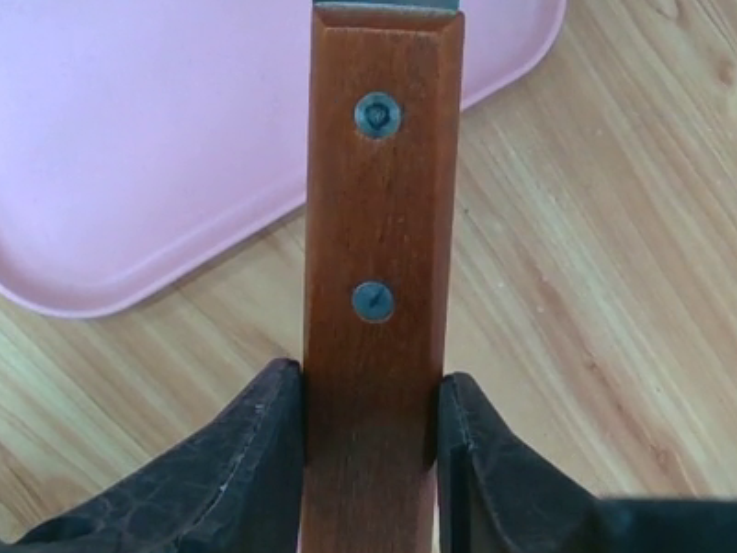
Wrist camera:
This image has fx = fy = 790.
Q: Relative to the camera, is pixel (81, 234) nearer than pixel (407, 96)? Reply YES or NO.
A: NO.
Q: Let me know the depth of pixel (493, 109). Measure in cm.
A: 29.0 cm.
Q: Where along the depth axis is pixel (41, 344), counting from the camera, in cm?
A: 27.0 cm.
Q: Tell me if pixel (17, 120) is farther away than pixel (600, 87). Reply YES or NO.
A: NO.
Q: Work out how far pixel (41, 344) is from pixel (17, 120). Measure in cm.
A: 7.4 cm.
